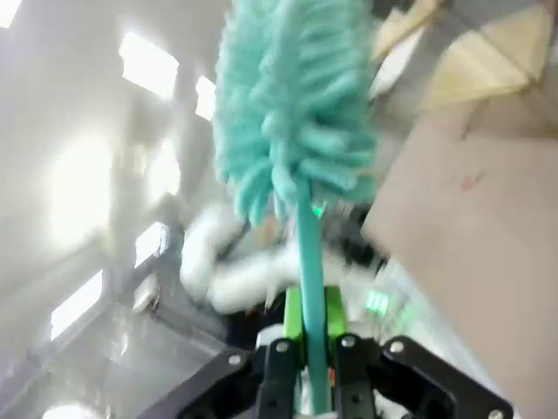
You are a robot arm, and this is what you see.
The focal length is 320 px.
The teal fluffy duster at (292, 105) is at a depth of 0.12 m.
The distance of the point at (127, 196) from the teal fluffy duster at (292, 105) is about 3.45 m.
Of the point at (185, 360) and the point at (74, 106), the more distant from the viewpoint is the point at (185, 360).
The distance from the camera to the point at (120, 293) is 3.82 m.
Judging by eye, the point at (324, 161) is 0.12 m from the camera.
From the lens, the point at (127, 196) is about 3.19 m away.
